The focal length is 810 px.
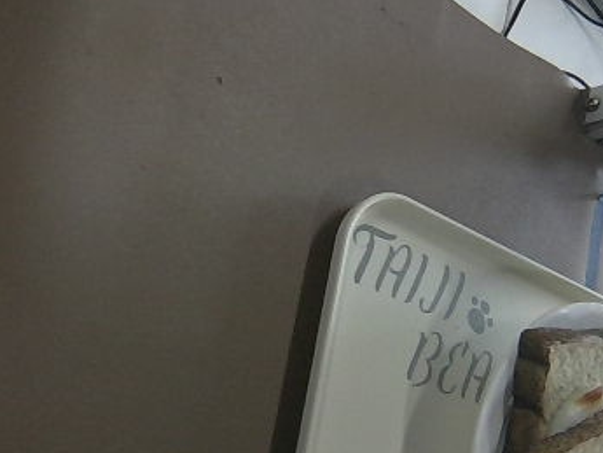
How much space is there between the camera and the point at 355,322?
38.7 cm

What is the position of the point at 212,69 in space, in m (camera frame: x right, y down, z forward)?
(-0.039, -0.069, 0.355)

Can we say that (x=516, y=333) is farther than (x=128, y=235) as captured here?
Yes

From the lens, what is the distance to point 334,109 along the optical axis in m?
0.40

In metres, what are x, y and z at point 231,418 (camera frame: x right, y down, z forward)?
(-0.029, 0.081, 0.340)

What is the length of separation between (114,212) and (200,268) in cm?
4.4

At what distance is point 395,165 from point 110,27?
0.16 meters

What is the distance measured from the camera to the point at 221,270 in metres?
0.35

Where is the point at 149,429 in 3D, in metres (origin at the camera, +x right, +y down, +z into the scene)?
(-0.060, 0.079, 0.317)

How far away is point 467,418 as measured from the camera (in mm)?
427

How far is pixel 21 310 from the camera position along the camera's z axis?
293mm

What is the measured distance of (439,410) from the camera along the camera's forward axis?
0.41 meters

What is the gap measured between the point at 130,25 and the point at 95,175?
0.07 metres

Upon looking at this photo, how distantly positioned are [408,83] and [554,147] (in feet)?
0.40

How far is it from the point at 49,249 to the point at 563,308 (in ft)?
0.90

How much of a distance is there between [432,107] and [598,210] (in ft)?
0.50

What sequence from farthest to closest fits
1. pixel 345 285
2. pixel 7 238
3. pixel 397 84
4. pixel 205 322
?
pixel 397 84
pixel 345 285
pixel 205 322
pixel 7 238

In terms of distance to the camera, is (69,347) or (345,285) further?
(345,285)

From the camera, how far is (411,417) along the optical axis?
1.321ft

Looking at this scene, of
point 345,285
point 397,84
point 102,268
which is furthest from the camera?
point 397,84

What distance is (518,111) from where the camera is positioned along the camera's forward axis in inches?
18.96

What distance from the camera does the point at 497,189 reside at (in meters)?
0.46
